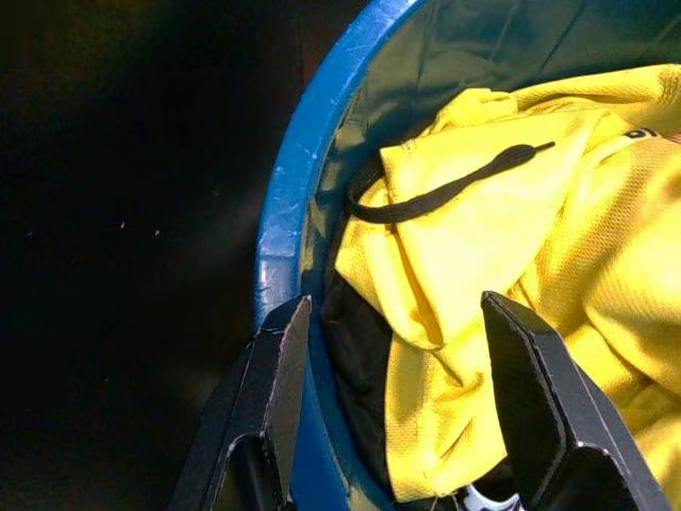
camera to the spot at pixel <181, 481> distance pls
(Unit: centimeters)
Around 6.5 cm
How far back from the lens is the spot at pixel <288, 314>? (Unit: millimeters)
Around 96 mm
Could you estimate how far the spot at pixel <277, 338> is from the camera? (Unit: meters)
Around 0.087 m
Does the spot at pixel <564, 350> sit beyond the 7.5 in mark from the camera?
No
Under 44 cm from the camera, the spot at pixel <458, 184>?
Yes
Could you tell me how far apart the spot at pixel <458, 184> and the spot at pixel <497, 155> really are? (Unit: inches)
Around 1.1 in
